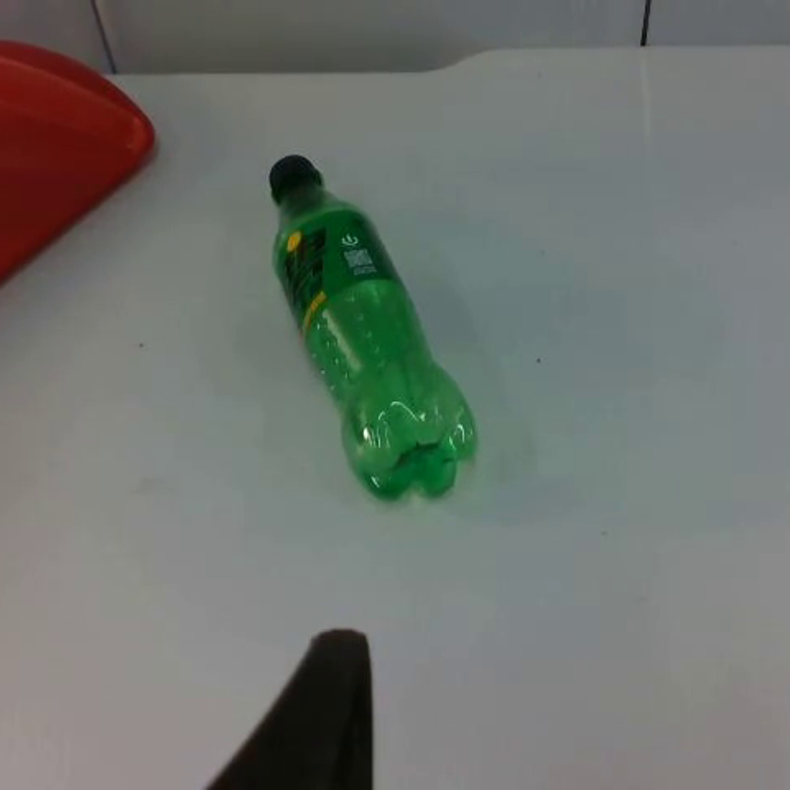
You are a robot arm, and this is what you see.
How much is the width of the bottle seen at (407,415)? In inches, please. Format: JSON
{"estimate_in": 2.2}
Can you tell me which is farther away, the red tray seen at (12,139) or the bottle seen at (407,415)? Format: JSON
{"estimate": "red tray"}
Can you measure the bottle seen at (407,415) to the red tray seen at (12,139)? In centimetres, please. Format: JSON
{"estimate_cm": 39.8}
